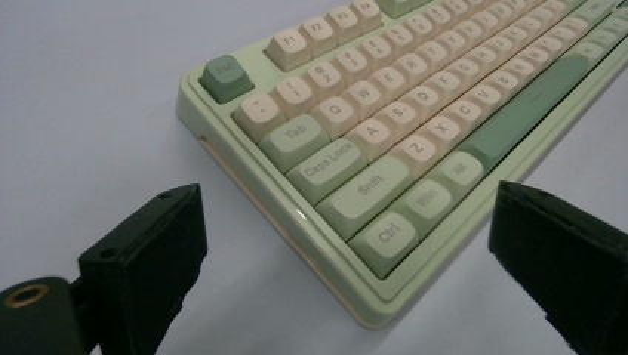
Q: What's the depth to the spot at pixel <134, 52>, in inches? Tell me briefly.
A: 8.1 in.
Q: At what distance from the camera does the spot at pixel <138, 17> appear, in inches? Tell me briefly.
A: Around 9.0 in.
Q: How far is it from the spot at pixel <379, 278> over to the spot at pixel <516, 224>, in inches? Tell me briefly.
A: 2.0 in
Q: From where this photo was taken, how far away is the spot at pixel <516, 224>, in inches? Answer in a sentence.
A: Its depth is about 3.2 in.
